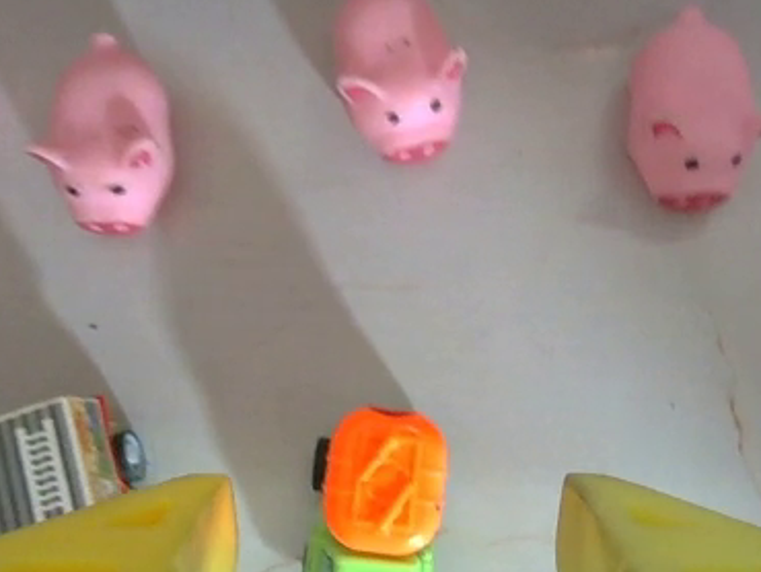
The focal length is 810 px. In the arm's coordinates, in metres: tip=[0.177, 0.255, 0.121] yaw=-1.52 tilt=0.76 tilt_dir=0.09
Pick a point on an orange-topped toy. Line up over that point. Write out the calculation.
Orange-topped toy: pixel (381, 501)
Where the gripper would land: (410, 500)
Offset right in the picture ≈ -0.006 m
Offset up in the picture ≈ 0.000 m
Picture right, in the arm's axes = (cos(yaw), sin(yaw)) = (cos(-1.52), sin(-1.52)) = (0.051, -0.999)
Picture up, in the arm's axes = (-sin(yaw), cos(yaw)) = (0.999, 0.051)
Move = offset right · picture right + offset up · picture up = -0.006 · (0.051, -0.999) + 0.000 · (0.999, 0.051) = (0.000, 0.006) m
New position = tip + move = (0.177, 0.255) + (0.000, 0.006) = (0.177, 0.261) m
Length of the move = √(0.000² + 0.006²) = 0.006 m
Already lined up (within 0.02 m)? 0.006 < 0.02, so yes
